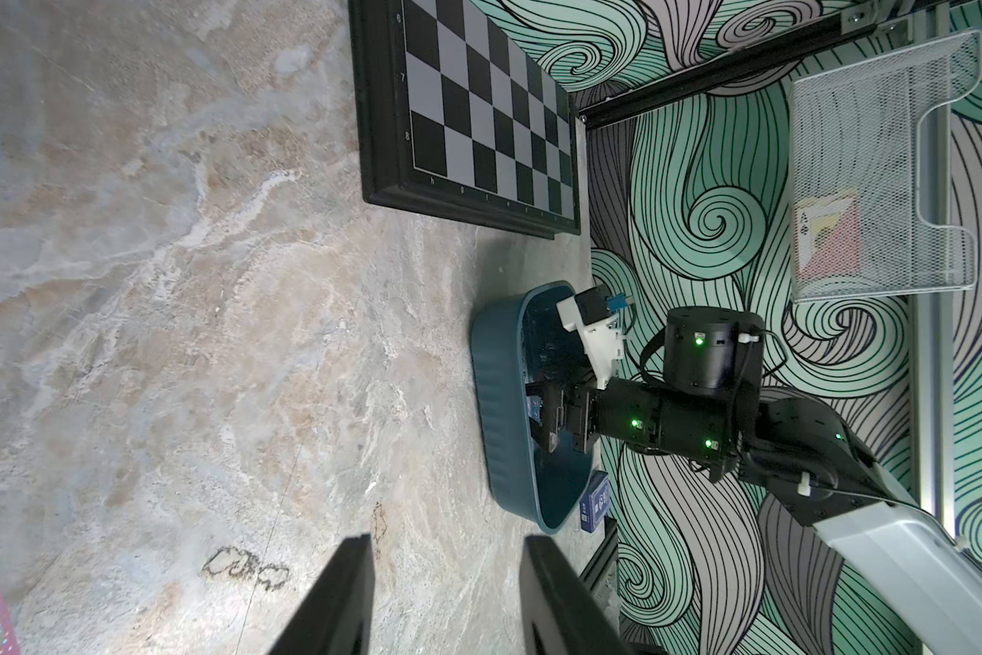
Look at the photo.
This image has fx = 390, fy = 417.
From the tips of the fingers, how far is it to the dark teal storage box at [534, 337] in cm? Leave out the unit.
43.9
